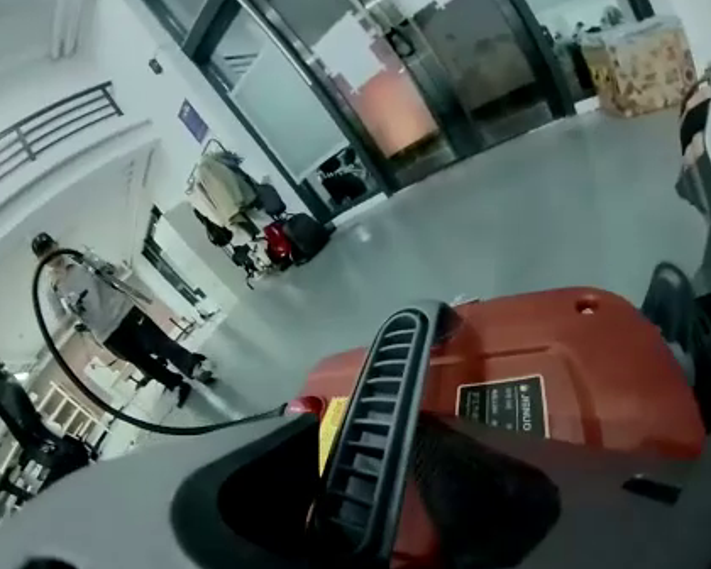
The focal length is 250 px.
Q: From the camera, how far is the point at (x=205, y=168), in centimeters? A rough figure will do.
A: around 222 cm
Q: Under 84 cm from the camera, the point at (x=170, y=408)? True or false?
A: false
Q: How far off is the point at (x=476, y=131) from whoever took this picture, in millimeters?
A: around 1818 mm
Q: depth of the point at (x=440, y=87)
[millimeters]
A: around 1685 mm
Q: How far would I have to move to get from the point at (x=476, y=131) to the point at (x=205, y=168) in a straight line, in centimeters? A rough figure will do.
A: around 253 cm
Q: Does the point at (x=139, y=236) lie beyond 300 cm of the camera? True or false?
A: true
